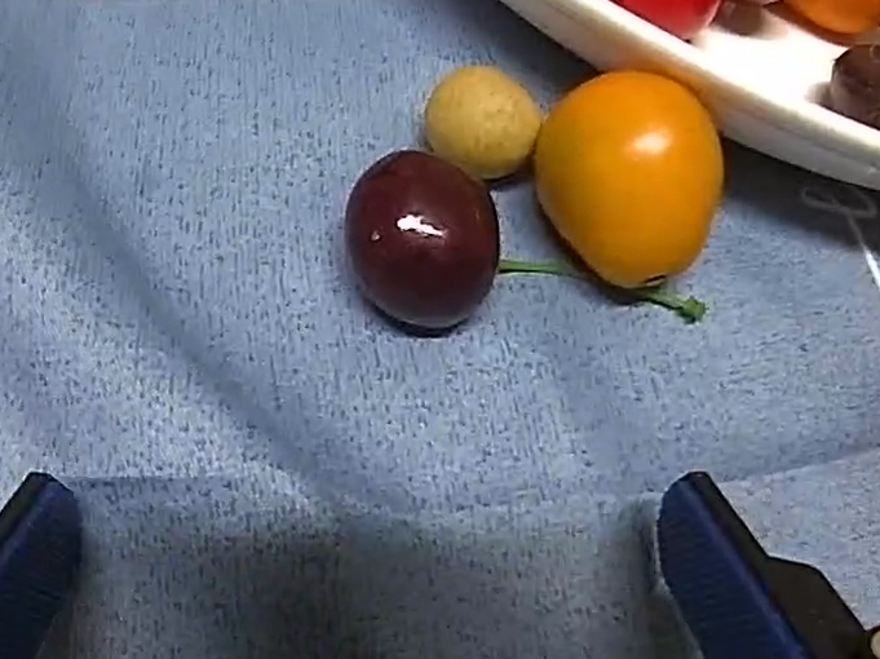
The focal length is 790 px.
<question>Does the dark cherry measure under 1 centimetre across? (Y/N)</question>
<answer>N.</answer>
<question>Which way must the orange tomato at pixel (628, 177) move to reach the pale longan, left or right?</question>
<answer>Left.</answer>
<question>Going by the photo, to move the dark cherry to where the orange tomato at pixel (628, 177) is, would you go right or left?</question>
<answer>Right.</answer>
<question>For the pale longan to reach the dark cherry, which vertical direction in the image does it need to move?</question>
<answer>Down.</answer>
